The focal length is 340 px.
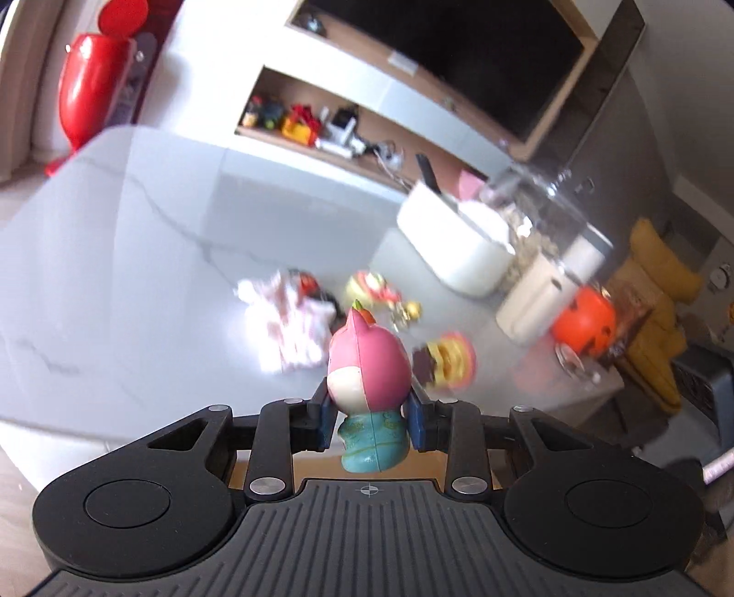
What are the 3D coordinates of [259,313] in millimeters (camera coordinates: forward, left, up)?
(241, 78, -7)

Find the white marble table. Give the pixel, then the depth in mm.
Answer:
(115, 253), 238 mm

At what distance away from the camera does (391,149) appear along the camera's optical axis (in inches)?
75.63

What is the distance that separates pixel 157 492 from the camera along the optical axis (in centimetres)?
5.1

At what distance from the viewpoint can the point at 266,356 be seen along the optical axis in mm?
243

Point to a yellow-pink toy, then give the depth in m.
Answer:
(447, 358), 0.303 m

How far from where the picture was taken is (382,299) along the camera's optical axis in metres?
0.362

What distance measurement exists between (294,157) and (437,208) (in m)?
1.115

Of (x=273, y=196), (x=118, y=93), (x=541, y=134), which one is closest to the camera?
(x=273, y=196)

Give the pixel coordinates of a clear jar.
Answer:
(551,221)

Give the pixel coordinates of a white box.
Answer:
[454,244]

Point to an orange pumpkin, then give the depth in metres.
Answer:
(583, 326), 0.554 metres

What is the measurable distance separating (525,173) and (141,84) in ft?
5.116

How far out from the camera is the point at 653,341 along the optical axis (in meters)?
1.167

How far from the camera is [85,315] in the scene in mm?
180

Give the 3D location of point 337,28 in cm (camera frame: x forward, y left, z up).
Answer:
(122.7, 14.0, 129.2)

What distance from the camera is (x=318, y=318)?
0.258 meters

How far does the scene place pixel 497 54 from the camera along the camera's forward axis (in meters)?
1.447

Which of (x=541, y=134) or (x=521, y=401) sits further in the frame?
(x=541, y=134)

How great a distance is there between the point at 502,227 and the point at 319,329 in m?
0.398

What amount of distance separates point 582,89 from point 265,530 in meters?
2.755

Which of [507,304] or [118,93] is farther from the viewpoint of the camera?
[118,93]
